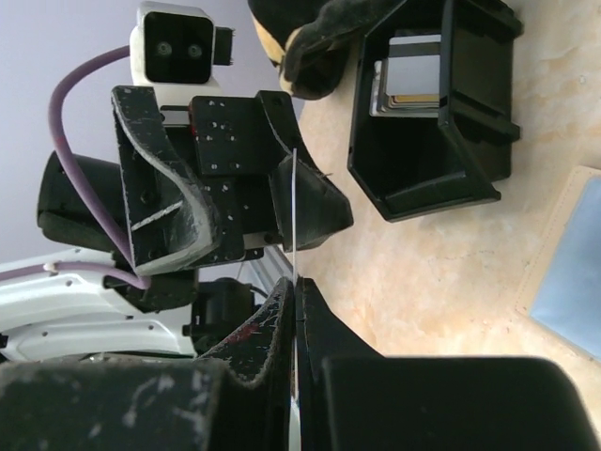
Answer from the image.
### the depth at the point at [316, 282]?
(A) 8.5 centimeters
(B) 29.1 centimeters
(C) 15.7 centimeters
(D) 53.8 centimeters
D

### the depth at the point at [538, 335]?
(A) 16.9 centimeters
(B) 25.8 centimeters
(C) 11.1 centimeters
B

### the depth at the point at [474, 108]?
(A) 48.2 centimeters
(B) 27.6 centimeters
B

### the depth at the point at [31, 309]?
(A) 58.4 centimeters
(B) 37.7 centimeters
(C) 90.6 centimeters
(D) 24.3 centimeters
B

